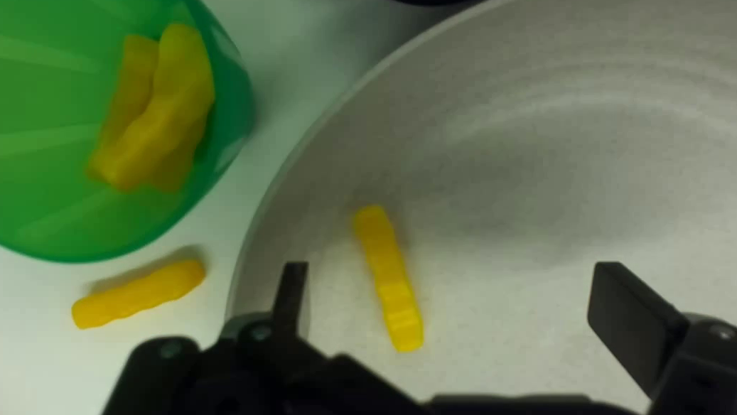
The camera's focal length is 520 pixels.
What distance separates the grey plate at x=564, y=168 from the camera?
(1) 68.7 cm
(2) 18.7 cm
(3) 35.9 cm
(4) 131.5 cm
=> (2)
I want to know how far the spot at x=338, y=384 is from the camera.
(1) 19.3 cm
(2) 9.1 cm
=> (2)
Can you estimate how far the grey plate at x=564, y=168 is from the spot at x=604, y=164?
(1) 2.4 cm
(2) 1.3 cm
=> (2)
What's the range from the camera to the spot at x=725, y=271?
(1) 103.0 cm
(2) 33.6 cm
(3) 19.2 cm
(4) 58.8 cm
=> (3)
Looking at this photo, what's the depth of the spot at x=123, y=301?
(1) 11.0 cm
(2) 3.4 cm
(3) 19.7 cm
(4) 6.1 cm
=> (3)
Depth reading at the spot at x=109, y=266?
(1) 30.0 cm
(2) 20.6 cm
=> (2)
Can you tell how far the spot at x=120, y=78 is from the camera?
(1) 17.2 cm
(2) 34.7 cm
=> (1)
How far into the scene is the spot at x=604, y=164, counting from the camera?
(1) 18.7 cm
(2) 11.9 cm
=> (1)
